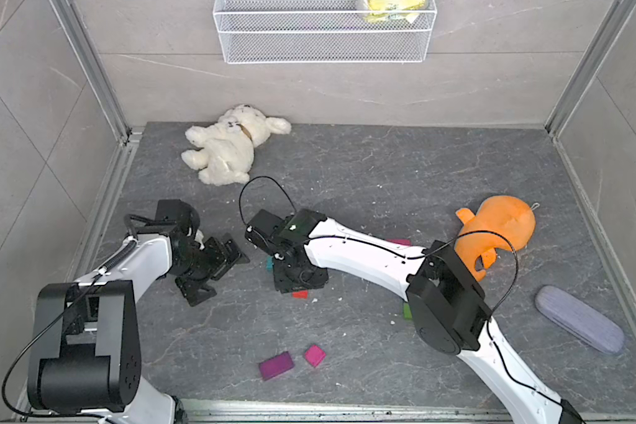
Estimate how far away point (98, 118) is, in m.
1.179
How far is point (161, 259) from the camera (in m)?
0.657
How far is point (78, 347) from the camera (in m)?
0.479
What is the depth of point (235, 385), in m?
0.821
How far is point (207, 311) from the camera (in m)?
0.911
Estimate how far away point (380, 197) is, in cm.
109.5
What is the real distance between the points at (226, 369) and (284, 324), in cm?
13.3
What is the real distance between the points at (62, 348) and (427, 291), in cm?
40.9
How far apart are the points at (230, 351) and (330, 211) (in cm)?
37.6
